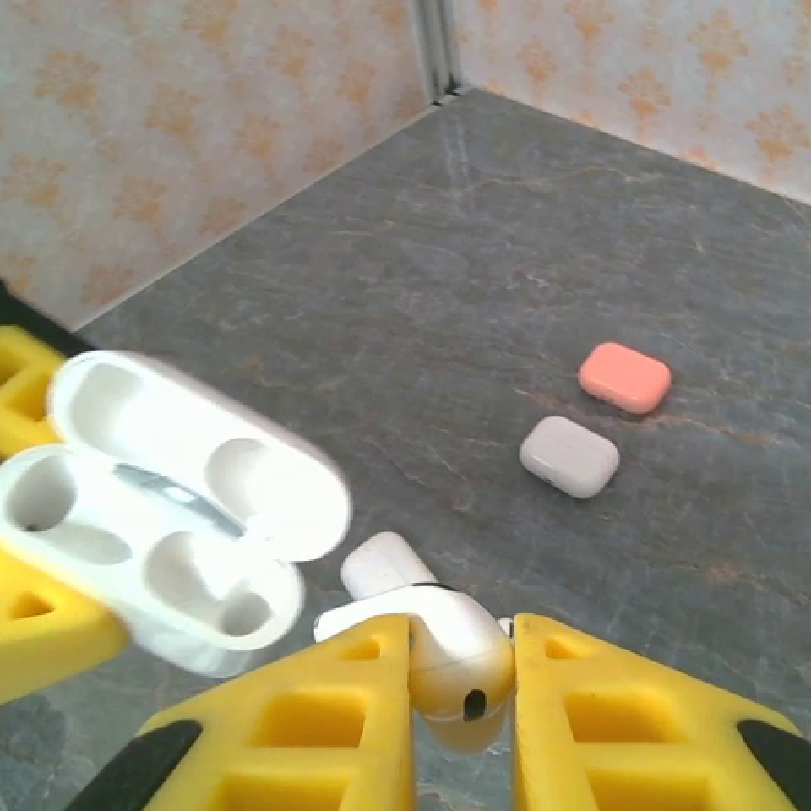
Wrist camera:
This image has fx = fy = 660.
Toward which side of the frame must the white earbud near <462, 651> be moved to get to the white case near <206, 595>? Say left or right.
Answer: Left
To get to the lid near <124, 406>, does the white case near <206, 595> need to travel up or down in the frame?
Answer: Up
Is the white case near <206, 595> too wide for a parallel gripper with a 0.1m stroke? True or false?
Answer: False
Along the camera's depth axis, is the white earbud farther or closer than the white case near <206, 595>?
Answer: Closer
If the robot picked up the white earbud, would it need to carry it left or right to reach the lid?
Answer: Left
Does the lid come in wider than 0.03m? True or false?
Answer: False
